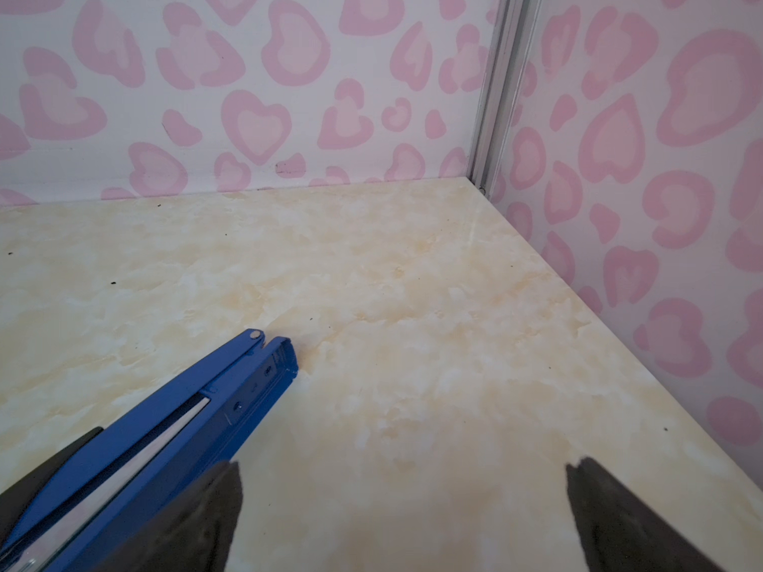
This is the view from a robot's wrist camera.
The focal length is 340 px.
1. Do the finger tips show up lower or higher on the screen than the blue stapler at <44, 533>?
Higher.
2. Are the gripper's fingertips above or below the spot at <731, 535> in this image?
Above.
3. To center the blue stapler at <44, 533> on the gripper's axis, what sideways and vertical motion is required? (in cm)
14.6 centimetres to the left and 5.9 centimetres down.
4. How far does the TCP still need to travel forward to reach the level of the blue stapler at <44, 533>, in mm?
About 21 millimetres.
